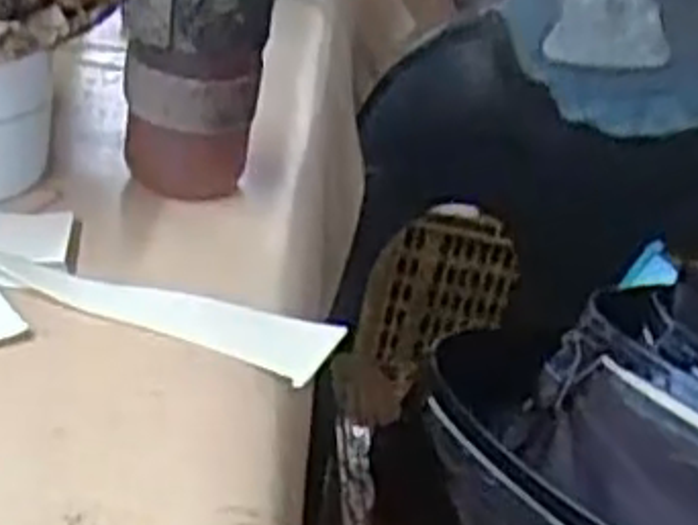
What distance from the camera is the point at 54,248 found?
41.3 cm

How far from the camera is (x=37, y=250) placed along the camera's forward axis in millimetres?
407

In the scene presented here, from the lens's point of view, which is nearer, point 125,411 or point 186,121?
point 125,411

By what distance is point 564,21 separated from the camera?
78.9 cm

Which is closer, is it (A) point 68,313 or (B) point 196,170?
(A) point 68,313

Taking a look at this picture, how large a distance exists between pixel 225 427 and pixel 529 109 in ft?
1.648

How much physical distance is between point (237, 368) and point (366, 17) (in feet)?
1.778

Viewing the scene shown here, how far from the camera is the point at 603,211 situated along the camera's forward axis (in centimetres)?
88.4

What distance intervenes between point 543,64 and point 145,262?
1.359ft

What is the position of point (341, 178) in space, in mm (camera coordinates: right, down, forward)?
(-4, -43, 625)

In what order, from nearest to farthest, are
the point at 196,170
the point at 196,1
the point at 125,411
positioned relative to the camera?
the point at 125,411
the point at 196,1
the point at 196,170

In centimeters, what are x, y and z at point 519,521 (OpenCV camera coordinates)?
(6.5, 10.0, 48.5)

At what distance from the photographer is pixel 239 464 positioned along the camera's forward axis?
34.2 cm

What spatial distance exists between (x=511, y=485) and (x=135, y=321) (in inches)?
6.80

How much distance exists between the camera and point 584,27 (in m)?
0.795

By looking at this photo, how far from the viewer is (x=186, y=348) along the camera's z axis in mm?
377

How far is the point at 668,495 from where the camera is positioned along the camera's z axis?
0.460 m

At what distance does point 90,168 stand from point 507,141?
398mm

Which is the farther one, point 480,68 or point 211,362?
point 480,68

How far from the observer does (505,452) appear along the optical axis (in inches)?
19.28

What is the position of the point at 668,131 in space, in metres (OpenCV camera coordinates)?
(0.218, -0.090, 0.857)

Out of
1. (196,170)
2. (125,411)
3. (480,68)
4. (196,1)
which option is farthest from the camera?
(480,68)

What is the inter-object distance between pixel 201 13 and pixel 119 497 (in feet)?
0.590
